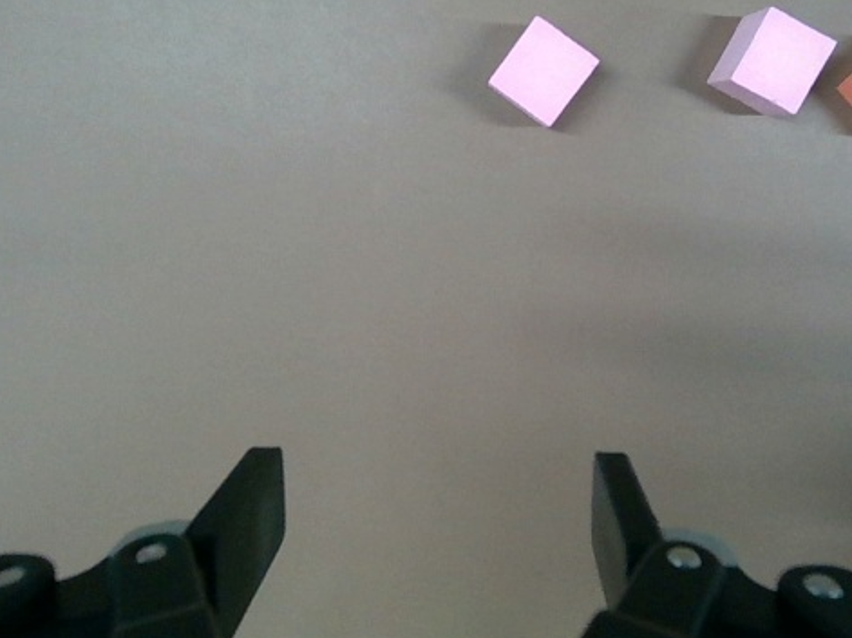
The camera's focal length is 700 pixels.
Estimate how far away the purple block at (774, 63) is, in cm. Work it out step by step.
Real size ≈ 7.2 cm
Endpoints: (732, 40), (811, 84)
Apparent size = √((811 - 732)² + (84 - 40)²) = 90 px
Depth = focal length · real size / apparent size = 700 · 7.2 / 90 = 56.0 cm
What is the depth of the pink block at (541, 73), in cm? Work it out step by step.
Real size ≈ 6.3 cm
Endpoints: (518, 105), (568, 38)
Apparent size = √((568 - 518)² + (105 - 38)²) = 84 px
Depth = focal length · real size / apparent size = 700 · 6.3 / 84 = 52.5 cm
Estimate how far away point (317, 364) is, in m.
0.636
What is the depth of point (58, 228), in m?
0.615
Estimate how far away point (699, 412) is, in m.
0.647
